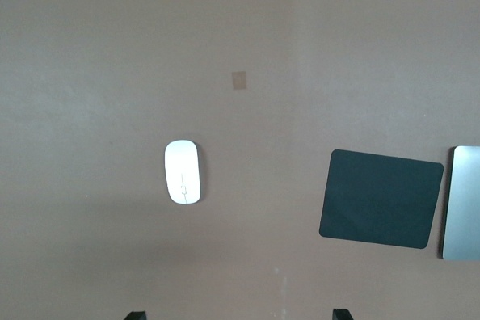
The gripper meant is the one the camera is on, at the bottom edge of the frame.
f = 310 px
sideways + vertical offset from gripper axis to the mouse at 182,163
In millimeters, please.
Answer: left: 129, up: 87
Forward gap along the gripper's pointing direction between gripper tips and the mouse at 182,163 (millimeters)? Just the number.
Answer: 395
